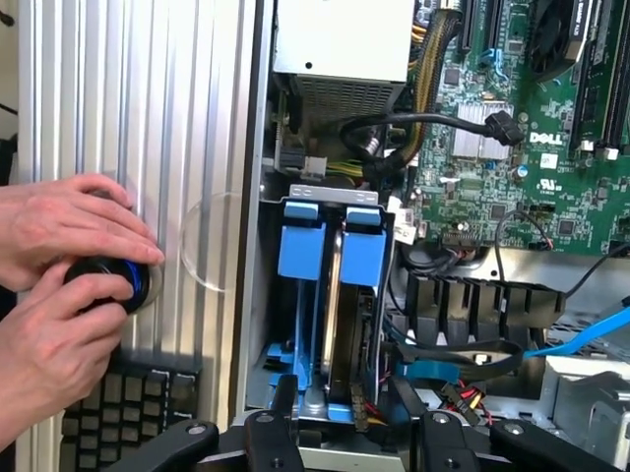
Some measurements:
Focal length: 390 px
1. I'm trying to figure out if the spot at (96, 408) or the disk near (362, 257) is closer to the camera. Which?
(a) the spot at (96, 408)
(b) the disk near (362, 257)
b
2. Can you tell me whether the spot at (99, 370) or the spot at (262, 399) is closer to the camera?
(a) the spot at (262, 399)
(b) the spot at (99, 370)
a
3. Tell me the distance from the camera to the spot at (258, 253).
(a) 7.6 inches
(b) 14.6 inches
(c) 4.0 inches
a
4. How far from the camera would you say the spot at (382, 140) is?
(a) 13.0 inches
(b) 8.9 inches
a
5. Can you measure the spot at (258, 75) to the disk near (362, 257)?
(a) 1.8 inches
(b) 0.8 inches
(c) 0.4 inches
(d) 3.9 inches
d
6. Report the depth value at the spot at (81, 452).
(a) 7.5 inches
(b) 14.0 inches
b
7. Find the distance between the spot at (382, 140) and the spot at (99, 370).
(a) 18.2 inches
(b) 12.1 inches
b
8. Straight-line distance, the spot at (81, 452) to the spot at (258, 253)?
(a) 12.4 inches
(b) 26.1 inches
a
